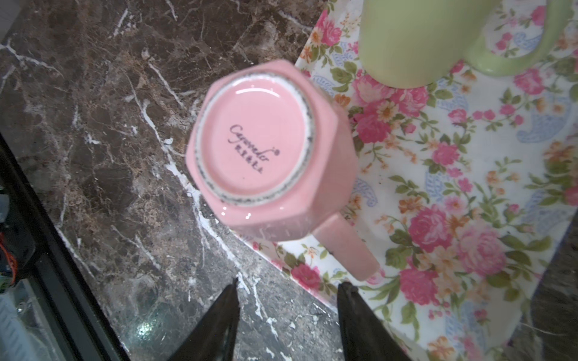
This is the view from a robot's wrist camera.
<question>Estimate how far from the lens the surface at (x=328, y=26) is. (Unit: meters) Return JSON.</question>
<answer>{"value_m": 0.19}</answer>
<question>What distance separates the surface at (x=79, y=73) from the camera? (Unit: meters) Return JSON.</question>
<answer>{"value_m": 0.28}</answer>
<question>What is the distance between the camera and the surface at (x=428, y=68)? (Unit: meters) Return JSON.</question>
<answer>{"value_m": 0.15}</answer>
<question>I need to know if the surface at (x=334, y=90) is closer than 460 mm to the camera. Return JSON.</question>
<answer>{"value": true}</answer>
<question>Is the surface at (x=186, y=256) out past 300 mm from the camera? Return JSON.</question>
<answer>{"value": false}</answer>
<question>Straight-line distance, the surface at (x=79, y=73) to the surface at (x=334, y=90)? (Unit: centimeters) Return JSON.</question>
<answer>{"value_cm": 35}</answer>
